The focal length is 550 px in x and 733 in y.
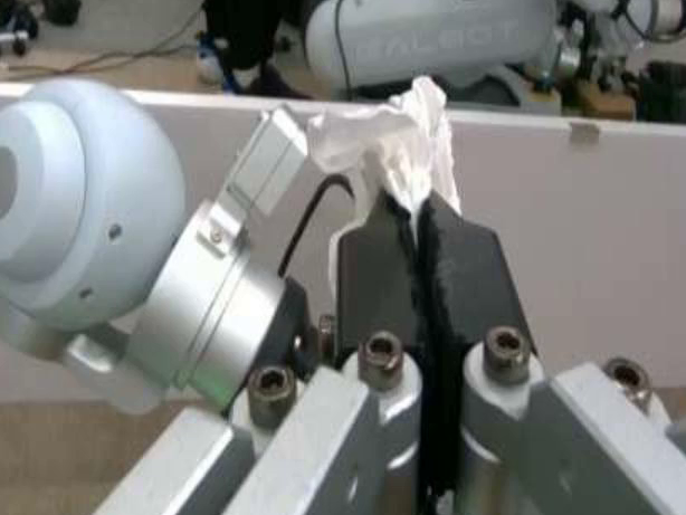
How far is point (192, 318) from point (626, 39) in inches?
38.93

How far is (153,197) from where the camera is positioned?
28.2cm

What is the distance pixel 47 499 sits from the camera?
78.8 cm

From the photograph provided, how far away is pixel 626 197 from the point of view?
833 millimetres

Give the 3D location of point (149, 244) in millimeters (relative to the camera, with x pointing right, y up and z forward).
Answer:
(-99, 6, 283)

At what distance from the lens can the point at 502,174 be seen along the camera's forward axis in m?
0.79

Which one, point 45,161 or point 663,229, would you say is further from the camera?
point 663,229

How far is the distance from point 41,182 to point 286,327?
129 mm

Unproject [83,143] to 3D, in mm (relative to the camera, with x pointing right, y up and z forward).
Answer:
(-125, 42, 265)

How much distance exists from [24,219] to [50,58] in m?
1.77

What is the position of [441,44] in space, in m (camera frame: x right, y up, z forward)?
(0.196, 0.317, 1.056)

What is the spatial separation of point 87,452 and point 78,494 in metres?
0.05

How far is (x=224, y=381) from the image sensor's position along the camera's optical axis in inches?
11.42

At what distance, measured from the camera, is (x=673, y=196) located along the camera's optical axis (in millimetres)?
842

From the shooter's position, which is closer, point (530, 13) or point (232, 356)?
point (232, 356)

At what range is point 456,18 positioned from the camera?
41.05 inches

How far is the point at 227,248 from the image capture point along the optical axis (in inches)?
11.36

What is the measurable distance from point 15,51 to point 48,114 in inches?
68.99

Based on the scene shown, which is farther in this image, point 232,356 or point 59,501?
point 59,501

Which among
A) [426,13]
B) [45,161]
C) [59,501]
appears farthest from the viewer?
[426,13]

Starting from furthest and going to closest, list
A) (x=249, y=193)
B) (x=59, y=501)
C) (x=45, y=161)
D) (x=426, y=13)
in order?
(x=426, y=13) > (x=59, y=501) > (x=249, y=193) > (x=45, y=161)

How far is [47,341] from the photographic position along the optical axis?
11.88 inches

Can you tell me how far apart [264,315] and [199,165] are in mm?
482
